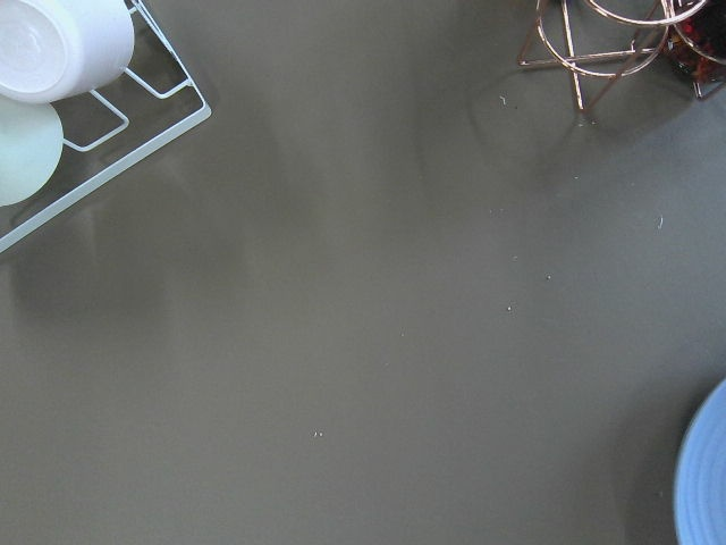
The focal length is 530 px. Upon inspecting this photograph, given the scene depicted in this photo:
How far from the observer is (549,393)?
1.227 feet

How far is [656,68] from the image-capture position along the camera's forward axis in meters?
0.40

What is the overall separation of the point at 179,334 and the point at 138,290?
4.6 centimetres

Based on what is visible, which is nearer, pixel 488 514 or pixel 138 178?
pixel 488 514

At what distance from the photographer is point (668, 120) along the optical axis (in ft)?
1.29

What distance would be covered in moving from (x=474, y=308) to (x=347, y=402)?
11.4 cm

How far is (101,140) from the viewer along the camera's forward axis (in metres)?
0.40

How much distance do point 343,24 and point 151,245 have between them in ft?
0.74

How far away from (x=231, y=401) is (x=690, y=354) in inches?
12.96

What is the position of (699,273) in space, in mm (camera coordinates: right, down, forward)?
(242, -2, 380)

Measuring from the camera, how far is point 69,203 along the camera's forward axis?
40.3 cm

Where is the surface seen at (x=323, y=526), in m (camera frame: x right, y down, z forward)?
(-0.028, 0.175, 0.370)

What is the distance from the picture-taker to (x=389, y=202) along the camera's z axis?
1.296 feet

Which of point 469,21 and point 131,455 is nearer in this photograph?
point 131,455

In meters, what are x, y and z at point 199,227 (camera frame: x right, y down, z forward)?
(-0.124, -0.036, 0.399)

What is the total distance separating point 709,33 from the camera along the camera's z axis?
13.64 inches

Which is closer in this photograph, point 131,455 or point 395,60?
point 131,455

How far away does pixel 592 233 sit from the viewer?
0.39 metres

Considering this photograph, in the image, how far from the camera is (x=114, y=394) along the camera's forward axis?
1.268ft

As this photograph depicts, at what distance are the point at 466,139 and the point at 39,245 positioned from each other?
0.34 meters

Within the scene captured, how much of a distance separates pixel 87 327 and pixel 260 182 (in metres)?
0.17
